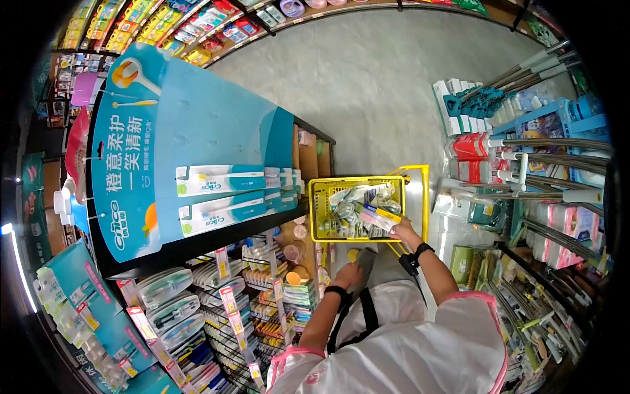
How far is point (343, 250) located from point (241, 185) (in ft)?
4.00

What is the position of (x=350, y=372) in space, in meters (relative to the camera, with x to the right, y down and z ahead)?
(0.057, 0.227, 0.208)

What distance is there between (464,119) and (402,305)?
49.00 inches

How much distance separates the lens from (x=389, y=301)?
1.512 ft

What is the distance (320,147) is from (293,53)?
3.195 ft

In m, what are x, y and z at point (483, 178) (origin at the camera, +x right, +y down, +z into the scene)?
(0.867, -0.149, 0.723)

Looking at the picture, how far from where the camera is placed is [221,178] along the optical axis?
16.21 inches

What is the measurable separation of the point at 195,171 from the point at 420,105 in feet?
4.58

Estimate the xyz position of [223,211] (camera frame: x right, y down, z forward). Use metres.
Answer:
(-0.192, 0.007, 0.423)

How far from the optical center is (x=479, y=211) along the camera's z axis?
1090 millimetres

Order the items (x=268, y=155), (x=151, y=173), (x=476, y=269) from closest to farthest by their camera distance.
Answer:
1. (x=151, y=173)
2. (x=268, y=155)
3. (x=476, y=269)

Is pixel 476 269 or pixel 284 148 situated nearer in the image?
pixel 284 148

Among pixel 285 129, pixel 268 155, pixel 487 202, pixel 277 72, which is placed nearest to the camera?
pixel 268 155

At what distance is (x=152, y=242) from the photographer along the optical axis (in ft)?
0.90

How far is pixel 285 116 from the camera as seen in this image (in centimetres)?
71.2

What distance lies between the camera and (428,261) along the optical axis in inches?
17.62

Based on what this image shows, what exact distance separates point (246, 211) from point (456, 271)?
143.9cm

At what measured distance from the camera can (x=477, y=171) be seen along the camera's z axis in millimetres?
780

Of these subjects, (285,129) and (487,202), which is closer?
(285,129)

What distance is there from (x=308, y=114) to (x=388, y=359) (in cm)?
153.7

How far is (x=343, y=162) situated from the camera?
1.40m

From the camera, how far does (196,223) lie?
366 millimetres

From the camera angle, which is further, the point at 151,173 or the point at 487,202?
the point at 487,202
